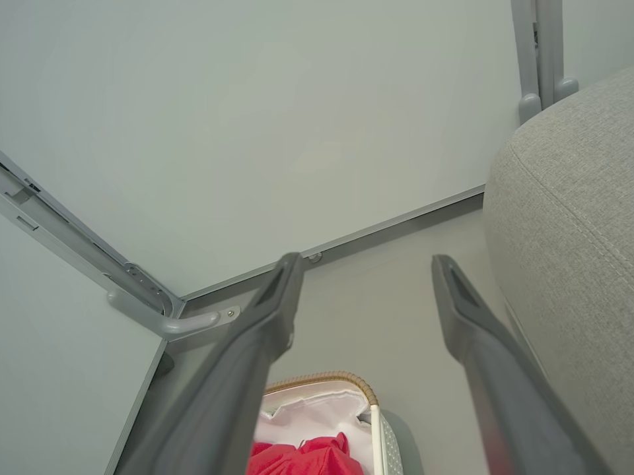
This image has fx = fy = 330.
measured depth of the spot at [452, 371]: 19.9 inches
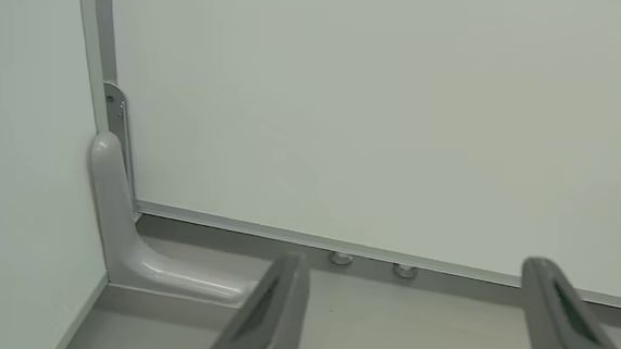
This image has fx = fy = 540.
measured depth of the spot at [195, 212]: 28.8 inches
